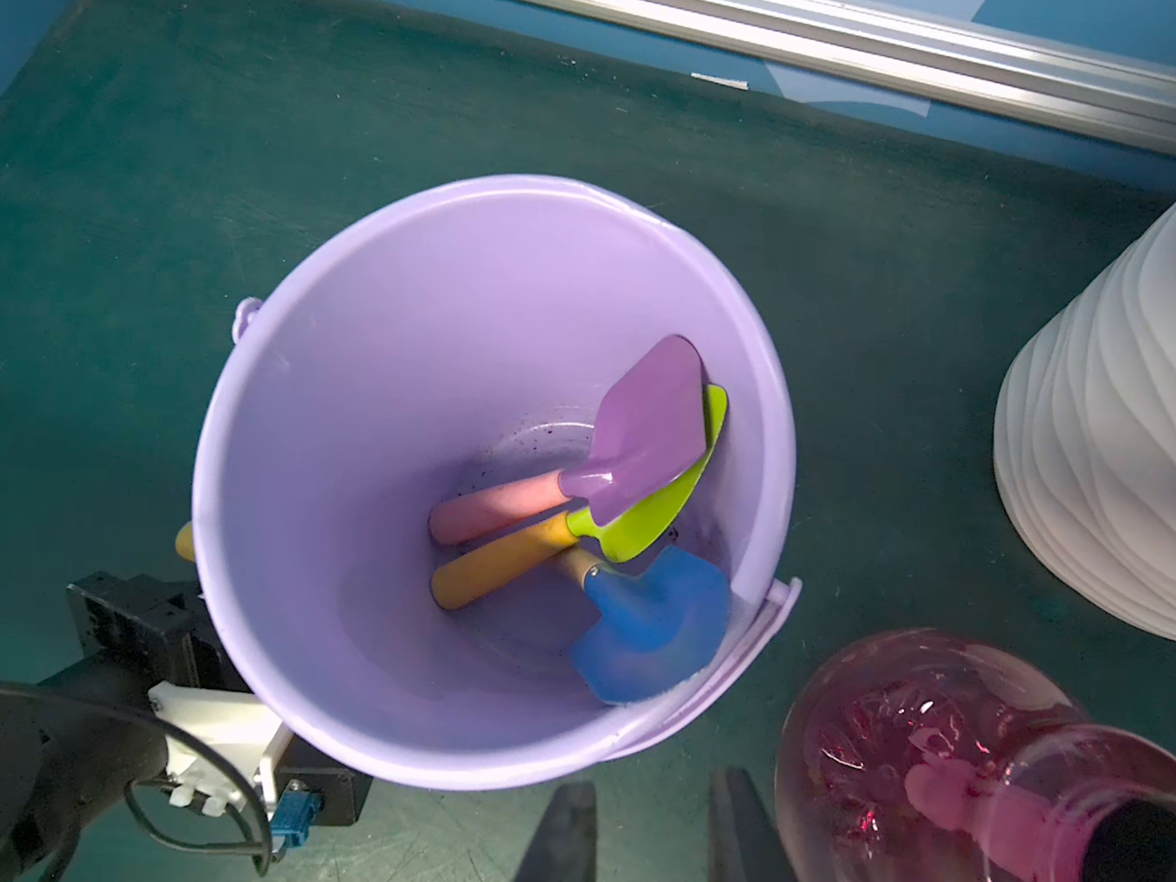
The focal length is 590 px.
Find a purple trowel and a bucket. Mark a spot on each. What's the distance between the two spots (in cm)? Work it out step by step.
Purple trowel: at (649, 421), depth ≈ 26.4 cm
Bucket: at (422, 370), depth ≈ 29.4 cm
Difference across the image ≈ 11.5 cm
Depth difference = 29.4 - 26.4 = 3.0 cm
Straight-line distance = √(difference across the image² + depth difference²) = √(11.5² + 3.0²) = 11.9 cm
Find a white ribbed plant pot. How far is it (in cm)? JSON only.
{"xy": [1161, 498], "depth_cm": 24.8}
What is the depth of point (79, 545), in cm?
38.7
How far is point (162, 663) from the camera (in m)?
0.249
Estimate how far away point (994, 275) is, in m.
0.423
